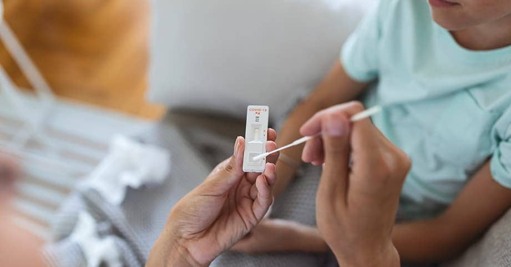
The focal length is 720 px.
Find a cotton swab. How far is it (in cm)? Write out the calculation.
Location: (308, 137)
Edges: (254, 160), (380, 107)
Size in pixels = √((380 − 254)² + (160 − 107)²) = 137 px
Actual size ≈ 14.0 cm
Depth = focal length × actual size ÷ size in pixels = 720 × 14.0 ÷ 137 = 73.6 cm
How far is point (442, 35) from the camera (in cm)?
102.3
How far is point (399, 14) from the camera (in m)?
1.062
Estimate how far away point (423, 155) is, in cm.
109.2
